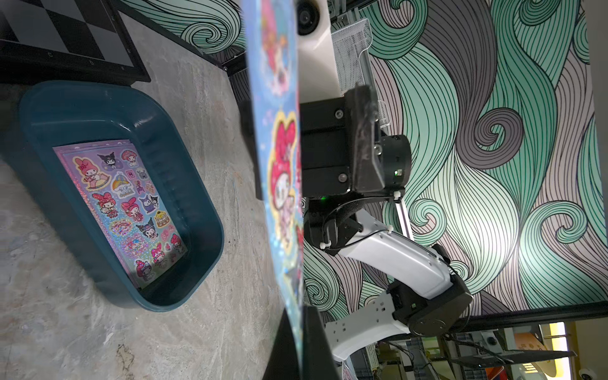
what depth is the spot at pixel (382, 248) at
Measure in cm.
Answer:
Depth: 29.8 cm.
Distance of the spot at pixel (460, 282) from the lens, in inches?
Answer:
Close to 13.0 in.
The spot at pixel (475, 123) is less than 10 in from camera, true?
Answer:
nope
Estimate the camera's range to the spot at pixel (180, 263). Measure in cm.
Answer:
The depth is 32.8 cm.
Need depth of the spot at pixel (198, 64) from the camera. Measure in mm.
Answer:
It's about 541 mm away.
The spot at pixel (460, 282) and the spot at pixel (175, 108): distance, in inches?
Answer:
approx 22.9 in
